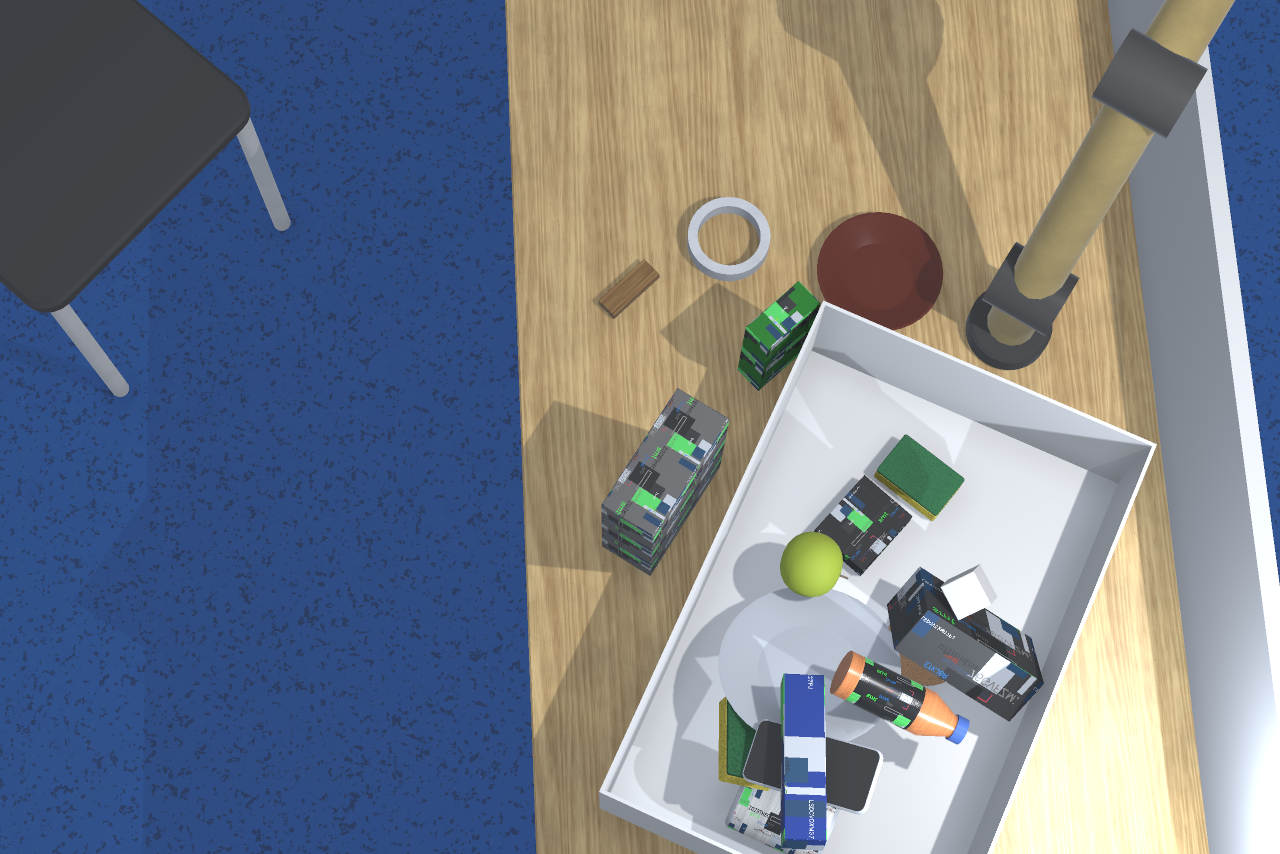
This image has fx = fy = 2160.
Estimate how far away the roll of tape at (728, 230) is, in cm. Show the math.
Real span: about 10.4 cm
Opposite edges: (728, 197), (728, 280)
Span in the image = 280 - 197 = 83 px
Depth = focal length * real span / span in the image = 2160 * 10.4 / 83 = 270.7 cm
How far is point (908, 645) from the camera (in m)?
2.346
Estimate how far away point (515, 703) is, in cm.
336.2
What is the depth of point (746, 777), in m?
2.319
